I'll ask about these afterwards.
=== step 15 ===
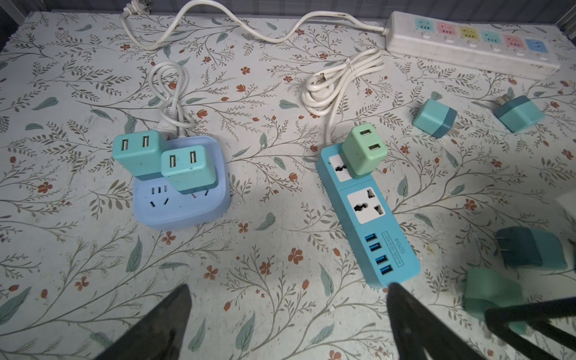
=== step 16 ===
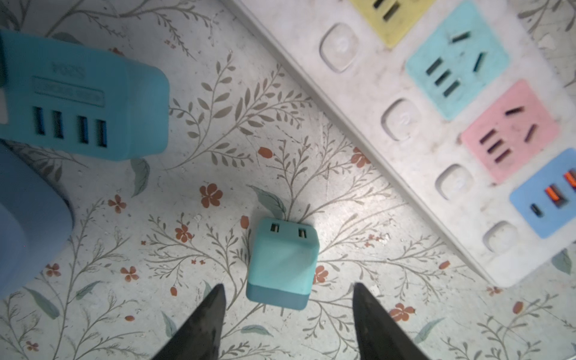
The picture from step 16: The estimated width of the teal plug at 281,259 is 4.1 cm.
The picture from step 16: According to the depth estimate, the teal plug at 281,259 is 12.2 cm from the camera.
